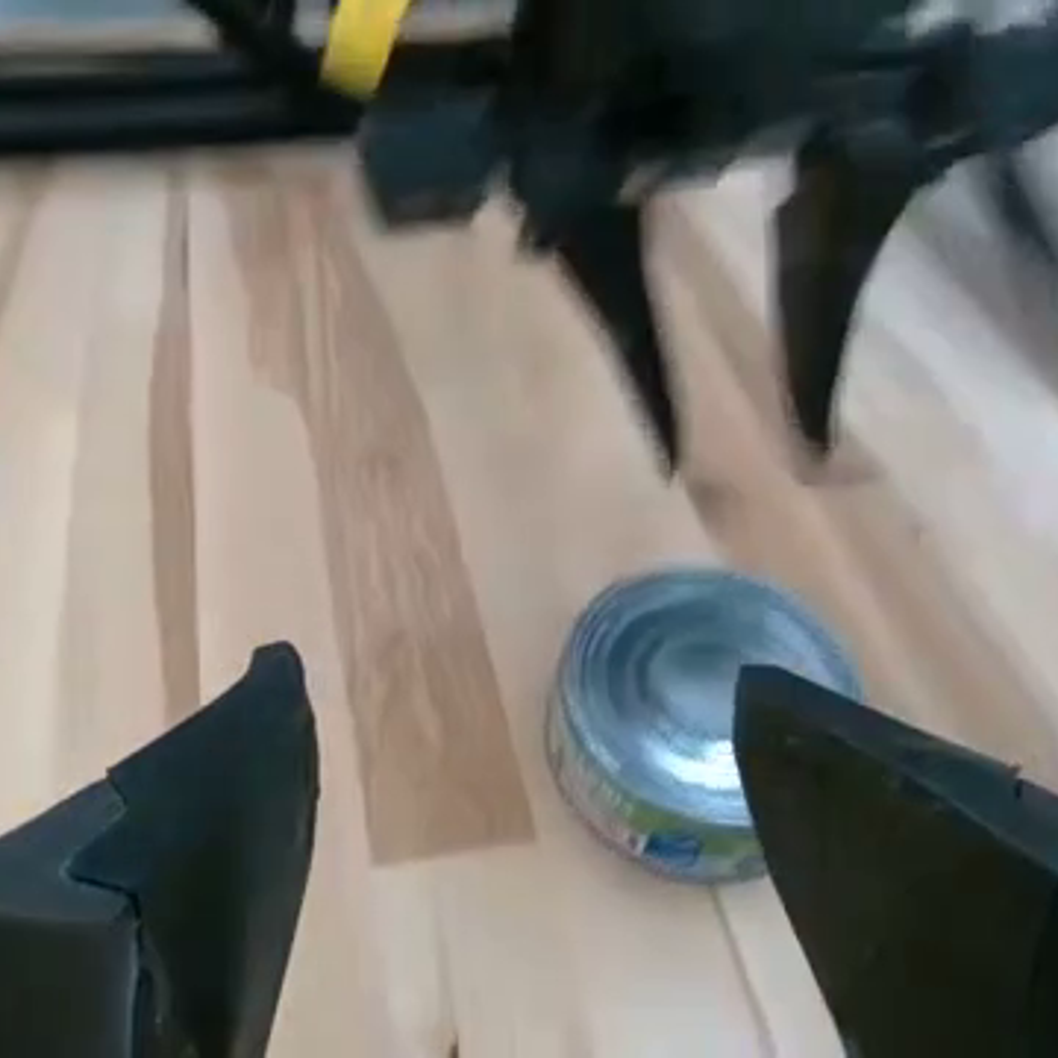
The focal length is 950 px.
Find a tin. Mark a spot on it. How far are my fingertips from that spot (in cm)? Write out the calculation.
Where the fingertips would meet: at (540, 695), depth ≈ 10.9 cm
Tin: at (697, 721), depth ≈ 25.3 cm
Forward = object depth − fingertip depth = 25.3 − 10.9 = 14.4 cm
Right of the fingertips ≈ 5.6 cm
Down from the fingertips ≈ 3.2 cm
Straight-line distance = √(forward² + right² + down²) = √(14.4² + 5.6² + 3.2²) = 15.8 cm
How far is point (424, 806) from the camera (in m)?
0.270
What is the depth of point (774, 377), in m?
0.401
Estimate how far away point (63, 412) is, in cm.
37.0
